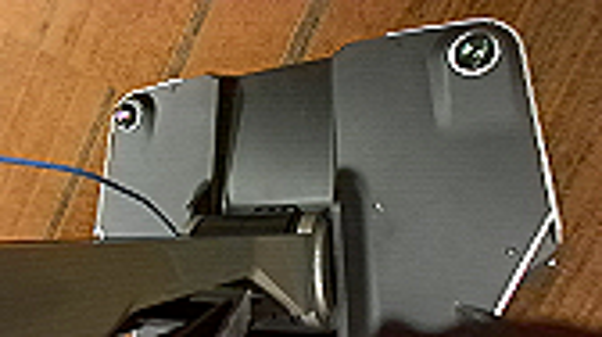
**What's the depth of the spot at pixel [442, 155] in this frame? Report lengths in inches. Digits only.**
15.1

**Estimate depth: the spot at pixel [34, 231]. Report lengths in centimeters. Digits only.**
104.6

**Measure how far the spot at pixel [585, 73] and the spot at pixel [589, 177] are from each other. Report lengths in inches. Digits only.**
7.3

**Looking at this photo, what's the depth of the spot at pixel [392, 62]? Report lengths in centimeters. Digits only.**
42.2

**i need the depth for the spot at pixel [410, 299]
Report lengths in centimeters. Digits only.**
36.4

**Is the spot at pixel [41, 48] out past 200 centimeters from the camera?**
nope

